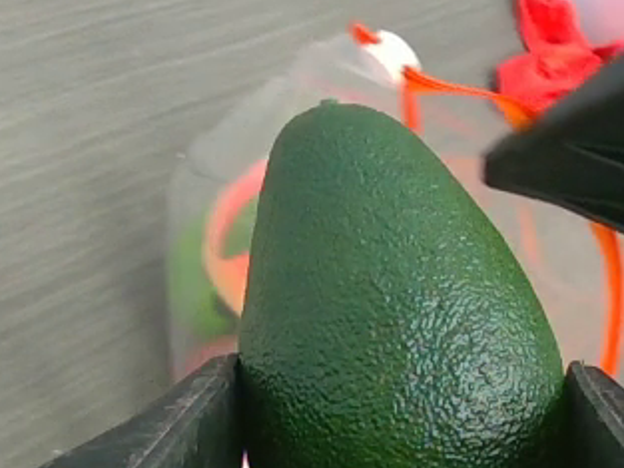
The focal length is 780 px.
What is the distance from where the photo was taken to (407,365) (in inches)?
4.54

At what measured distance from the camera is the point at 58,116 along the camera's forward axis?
20.31 inches

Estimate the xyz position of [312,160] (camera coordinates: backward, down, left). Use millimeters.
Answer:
(-141, -13, 0)

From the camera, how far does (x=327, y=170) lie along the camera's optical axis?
13.7 centimetres

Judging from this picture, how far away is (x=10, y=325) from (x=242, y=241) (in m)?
0.181

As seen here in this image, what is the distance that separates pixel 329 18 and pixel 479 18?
0.158m

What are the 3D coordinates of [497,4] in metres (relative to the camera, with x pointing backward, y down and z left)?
(-0.733, -0.215, -0.174)

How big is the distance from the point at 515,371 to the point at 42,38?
0.487m

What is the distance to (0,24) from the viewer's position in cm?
52.9

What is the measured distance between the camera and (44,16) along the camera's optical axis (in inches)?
21.37

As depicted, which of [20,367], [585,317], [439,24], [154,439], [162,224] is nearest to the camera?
[154,439]

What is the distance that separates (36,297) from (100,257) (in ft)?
0.144

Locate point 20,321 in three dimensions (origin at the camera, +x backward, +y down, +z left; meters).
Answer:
(-0.453, 0.049, 0.160)

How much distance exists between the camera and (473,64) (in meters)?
0.685

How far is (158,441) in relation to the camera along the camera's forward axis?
4.06 inches

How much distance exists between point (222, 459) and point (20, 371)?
1.134ft

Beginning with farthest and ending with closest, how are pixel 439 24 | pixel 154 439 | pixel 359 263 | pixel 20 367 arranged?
pixel 439 24
pixel 20 367
pixel 359 263
pixel 154 439

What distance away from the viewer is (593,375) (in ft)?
0.422

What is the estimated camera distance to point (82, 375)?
452mm

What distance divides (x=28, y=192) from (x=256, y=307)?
0.386 meters

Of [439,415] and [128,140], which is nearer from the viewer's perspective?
[439,415]

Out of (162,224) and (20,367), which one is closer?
(20,367)

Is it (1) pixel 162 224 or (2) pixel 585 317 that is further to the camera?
(2) pixel 585 317
